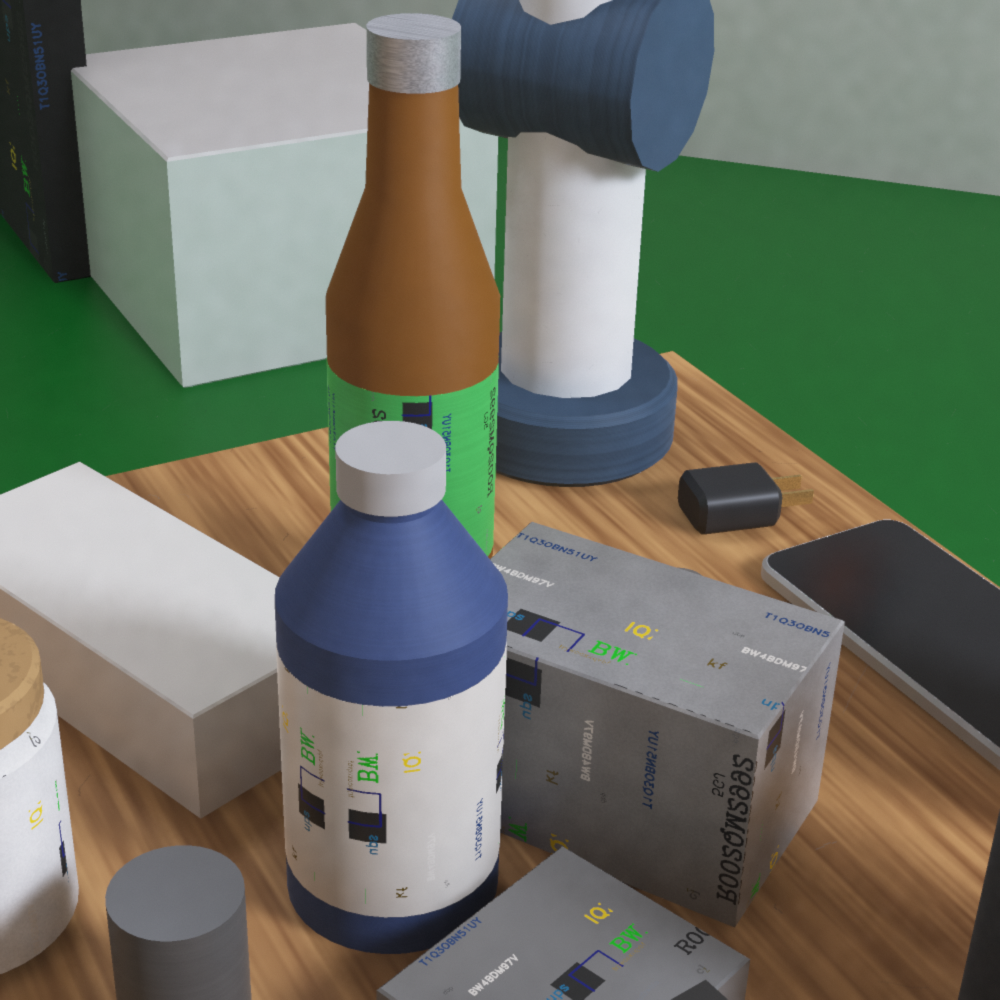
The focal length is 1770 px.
* **pixel x=502, y=480 range from camera:** 78 centimeters
* **Euclidean pixel x=437, y=783–the plug seen at x=737, y=497:** 27 centimeters
* **camera depth of pixel x=657, y=239:** 305 centimeters
